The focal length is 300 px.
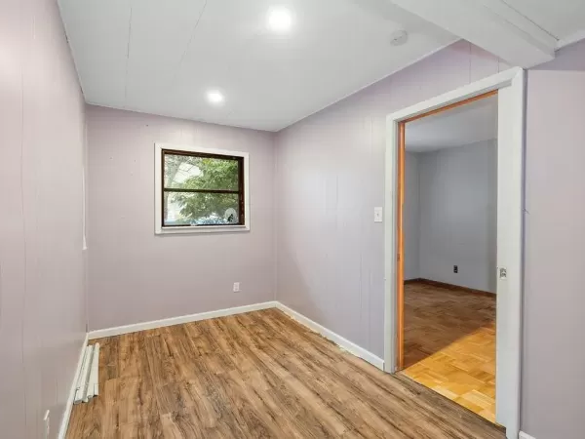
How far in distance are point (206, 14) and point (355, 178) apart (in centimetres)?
167

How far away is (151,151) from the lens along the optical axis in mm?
3360

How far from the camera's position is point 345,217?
9.45 ft

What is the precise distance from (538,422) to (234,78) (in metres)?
3.00

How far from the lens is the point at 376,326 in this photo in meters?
2.53

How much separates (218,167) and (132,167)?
3.16ft

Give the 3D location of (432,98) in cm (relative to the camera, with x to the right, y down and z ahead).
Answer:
(97, -84, 209)

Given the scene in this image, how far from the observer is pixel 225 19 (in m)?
1.74

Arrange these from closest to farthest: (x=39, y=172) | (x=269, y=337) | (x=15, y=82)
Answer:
(x=15, y=82)
(x=39, y=172)
(x=269, y=337)

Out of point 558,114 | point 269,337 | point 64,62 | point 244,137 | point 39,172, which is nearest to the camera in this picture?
point 39,172

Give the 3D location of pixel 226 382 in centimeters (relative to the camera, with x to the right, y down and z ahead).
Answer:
(-49, 122, 228)

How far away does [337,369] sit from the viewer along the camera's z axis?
2.47 metres

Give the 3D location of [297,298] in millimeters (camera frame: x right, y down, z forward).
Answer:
(67, 936, 3627)

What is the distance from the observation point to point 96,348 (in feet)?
9.24

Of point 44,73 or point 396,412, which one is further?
point 396,412

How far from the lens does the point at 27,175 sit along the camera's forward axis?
1.09 metres

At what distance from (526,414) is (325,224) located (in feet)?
6.73

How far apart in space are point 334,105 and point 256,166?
138 cm

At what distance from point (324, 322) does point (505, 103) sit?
7.95 ft

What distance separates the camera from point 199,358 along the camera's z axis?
2665 mm

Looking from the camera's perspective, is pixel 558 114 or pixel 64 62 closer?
pixel 558 114

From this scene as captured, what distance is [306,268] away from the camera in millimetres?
3477

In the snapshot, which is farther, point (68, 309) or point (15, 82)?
point (68, 309)
